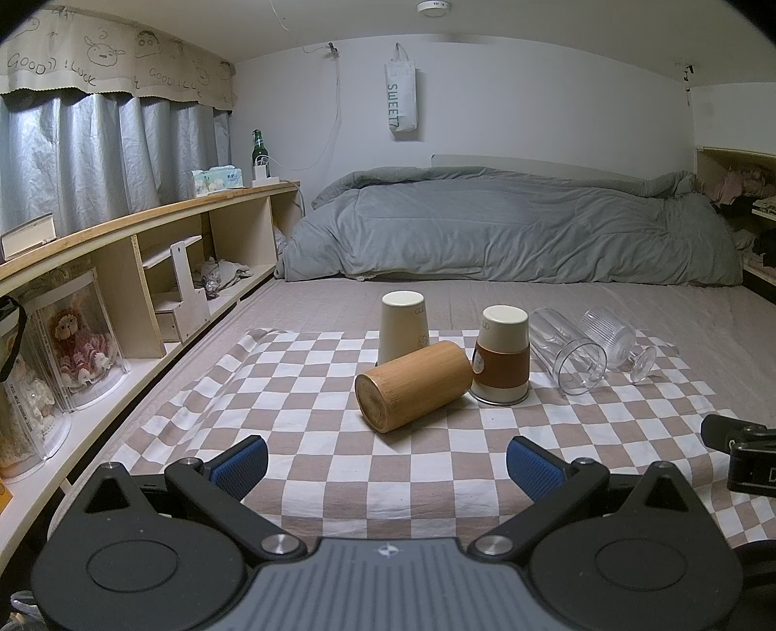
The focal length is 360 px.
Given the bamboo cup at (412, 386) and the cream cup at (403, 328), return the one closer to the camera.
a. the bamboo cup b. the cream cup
a

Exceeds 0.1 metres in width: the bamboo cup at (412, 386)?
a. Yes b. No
b

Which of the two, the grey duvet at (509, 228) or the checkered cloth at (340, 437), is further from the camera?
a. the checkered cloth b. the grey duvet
b

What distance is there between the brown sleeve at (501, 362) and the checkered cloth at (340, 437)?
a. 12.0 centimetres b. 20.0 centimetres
b

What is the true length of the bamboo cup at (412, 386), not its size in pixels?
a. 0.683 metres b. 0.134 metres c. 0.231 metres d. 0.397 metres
b

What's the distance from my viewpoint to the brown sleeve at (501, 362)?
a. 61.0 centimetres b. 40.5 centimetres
b

